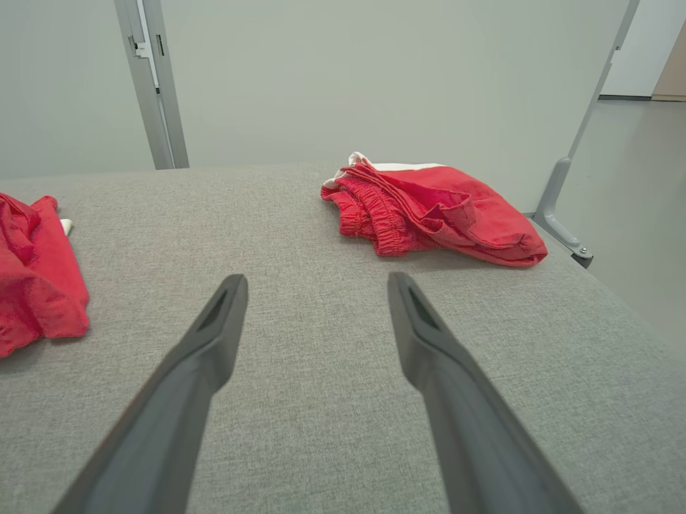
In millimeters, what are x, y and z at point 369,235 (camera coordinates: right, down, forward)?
(23, -19, 316)

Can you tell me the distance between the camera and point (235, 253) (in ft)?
0.954

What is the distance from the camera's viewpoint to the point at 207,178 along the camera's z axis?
406mm

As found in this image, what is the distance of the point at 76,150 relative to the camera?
2.065ft

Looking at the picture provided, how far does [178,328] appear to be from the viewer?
22.5 centimetres

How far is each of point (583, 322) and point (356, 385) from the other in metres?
0.188

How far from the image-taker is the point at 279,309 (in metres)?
0.248

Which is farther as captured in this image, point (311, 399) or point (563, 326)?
point (563, 326)

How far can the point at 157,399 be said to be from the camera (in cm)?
6.5

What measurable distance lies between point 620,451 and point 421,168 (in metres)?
0.288

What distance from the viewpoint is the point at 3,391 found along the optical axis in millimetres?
177

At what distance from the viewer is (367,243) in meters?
0.323

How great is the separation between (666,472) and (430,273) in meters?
0.179

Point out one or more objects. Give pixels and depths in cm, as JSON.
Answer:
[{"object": "grey metal post", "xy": [146, 81], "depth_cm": 60.0}]

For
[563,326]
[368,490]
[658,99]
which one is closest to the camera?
[368,490]

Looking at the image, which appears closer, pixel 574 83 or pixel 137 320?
pixel 137 320

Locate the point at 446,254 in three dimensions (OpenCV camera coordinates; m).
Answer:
(0.092, -0.002, 0.325)

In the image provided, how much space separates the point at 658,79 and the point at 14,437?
4144mm
